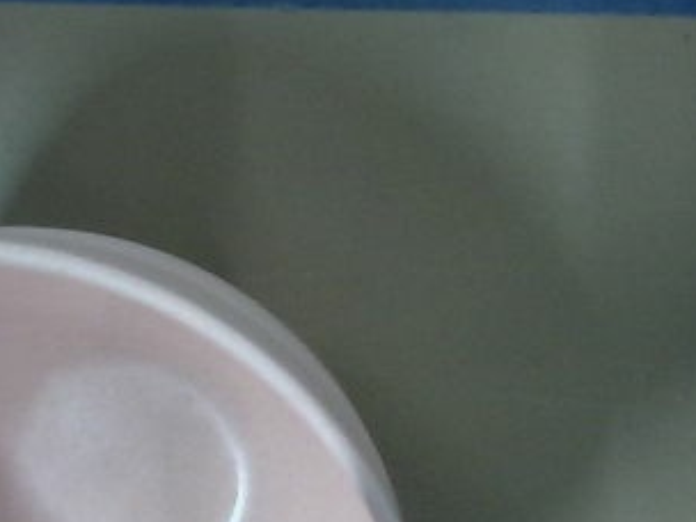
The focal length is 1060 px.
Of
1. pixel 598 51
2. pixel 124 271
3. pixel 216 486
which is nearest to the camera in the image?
pixel 124 271

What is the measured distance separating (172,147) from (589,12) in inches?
2.93

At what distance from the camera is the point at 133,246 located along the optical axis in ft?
0.616

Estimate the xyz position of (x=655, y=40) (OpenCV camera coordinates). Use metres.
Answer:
(0.049, -0.035, 0.170)

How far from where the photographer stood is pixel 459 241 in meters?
0.185

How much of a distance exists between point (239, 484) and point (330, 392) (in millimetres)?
32

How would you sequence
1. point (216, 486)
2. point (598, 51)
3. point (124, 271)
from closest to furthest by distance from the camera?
point (124, 271) < point (598, 51) < point (216, 486)

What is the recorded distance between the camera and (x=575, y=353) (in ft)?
0.616

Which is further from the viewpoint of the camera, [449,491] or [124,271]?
[449,491]

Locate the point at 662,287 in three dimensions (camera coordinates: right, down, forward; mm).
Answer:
(53, 4, 182)

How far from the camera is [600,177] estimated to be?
0.584 feet

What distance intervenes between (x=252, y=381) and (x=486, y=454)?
0.048 m

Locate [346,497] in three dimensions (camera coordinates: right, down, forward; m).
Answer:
(0.000, 0.039, 0.175)

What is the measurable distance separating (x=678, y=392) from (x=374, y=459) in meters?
0.057

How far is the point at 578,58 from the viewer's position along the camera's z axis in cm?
17.3

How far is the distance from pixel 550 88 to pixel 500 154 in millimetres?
14

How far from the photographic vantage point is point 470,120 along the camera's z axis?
0.179 metres

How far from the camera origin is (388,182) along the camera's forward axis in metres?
0.184

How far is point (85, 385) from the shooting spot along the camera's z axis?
18.8 centimetres

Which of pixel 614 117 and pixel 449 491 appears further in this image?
pixel 449 491

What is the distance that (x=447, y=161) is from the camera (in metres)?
0.181
